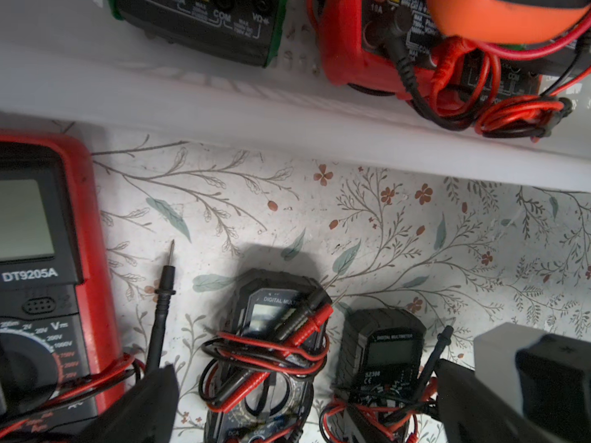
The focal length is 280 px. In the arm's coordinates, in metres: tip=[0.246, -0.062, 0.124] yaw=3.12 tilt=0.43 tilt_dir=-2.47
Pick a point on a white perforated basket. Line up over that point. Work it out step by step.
White perforated basket: pixel (294, 133)
Spot straight below the gripper: (257, 281)
Error right in the image ≈ -0.002 m
Error up in the image ≈ 0.076 m
Image right, in the arm's axes = (cos(yaw), sin(yaw)) = (cos(3.12), sin(3.12)) = (-1.000, 0.022)
Image up, in the arm's axes = (-sin(yaw), cos(yaw)) = (-0.022, -1.000)
Move = error right × image right + error up × image up = -0.002 × (-1.000, 0.022) + 0.076 × (-0.022, -1.000) = (0.000, -0.076) m
Target = tip + move = (0.246, -0.062) + (0.000, -0.076) = (0.246, -0.138) m
Distance to move = √(0.000² + (-0.076)²) = 0.076 m
Lined up to begin with (within 0.02 m)? 0.076 ≥ 0.02, so no
